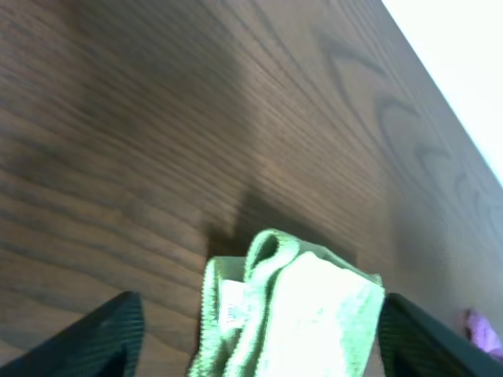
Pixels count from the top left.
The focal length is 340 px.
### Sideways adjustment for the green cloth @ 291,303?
Right by 2.1 centimetres

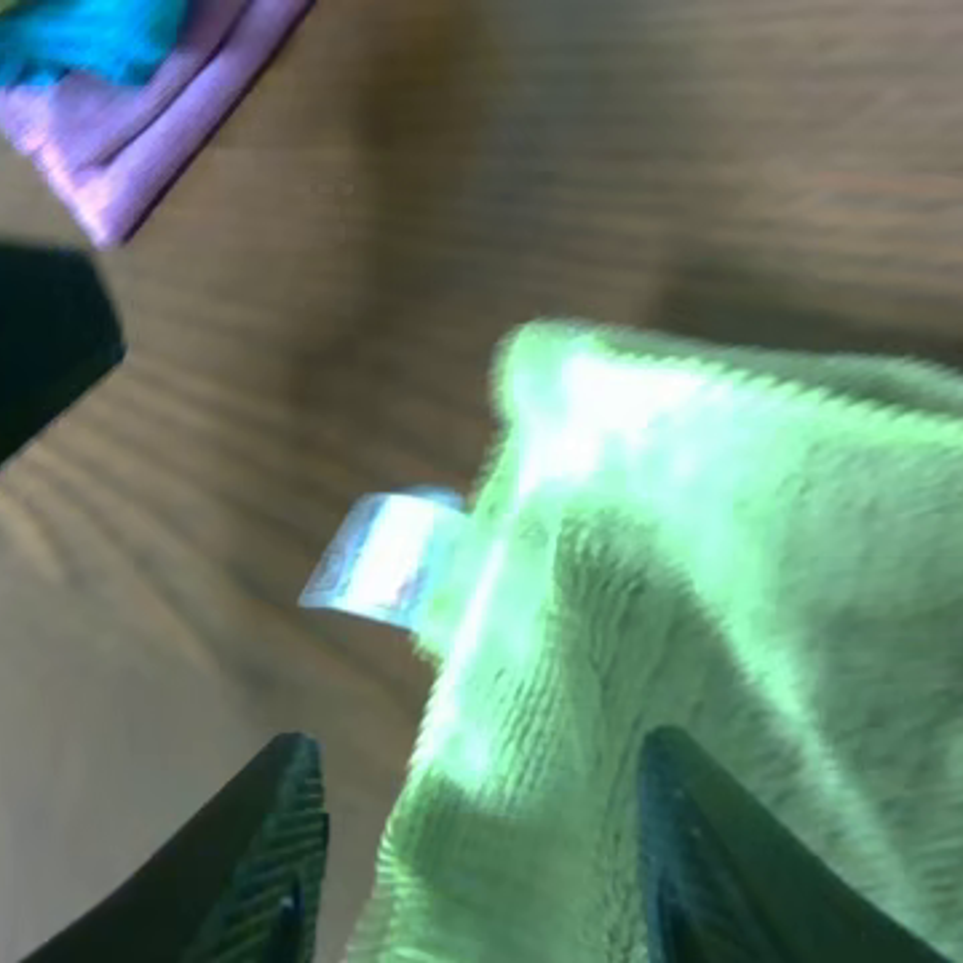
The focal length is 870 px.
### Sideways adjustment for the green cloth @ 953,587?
Right by 5.4 centimetres

